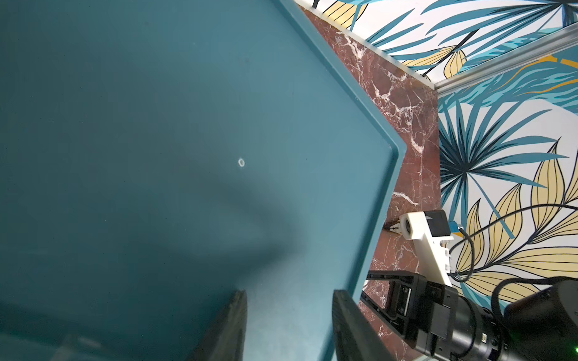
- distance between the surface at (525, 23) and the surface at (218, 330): 80.8 centimetres
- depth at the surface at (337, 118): 14.6 centimetres
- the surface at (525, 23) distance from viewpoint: 48.6 centimetres
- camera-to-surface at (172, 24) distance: 9.8 centimetres
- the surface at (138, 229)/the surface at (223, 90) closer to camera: the surface at (138, 229)
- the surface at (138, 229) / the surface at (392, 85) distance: 63.3 centimetres
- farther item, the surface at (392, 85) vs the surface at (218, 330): the surface at (392, 85)
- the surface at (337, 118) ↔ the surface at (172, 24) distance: 10.4 centimetres
